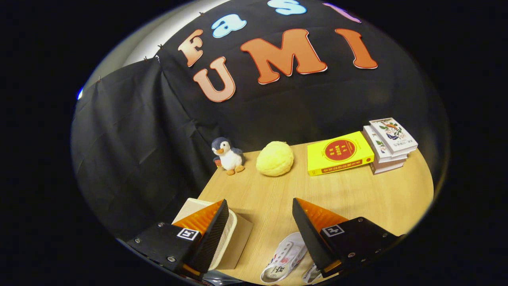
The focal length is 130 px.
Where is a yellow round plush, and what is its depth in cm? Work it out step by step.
Pixel: (274, 163)
Edge pixels: (258, 156), (293, 161)
Size in the image = sqrt((293 - 258)^2 + (161 - 156)^2) = 35 px
Physical size ≈ 14.2 cm
Depth = focal length * physical size / size in the image = 130 * 14.2 / 35 = 52.7 cm
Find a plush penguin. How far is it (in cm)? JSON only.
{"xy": [230, 157], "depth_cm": 66.0}
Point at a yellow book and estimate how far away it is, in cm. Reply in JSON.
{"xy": [341, 153], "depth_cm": 41.7}
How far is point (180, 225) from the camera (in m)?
0.080
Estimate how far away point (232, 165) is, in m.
0.664
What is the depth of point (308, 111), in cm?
60.8
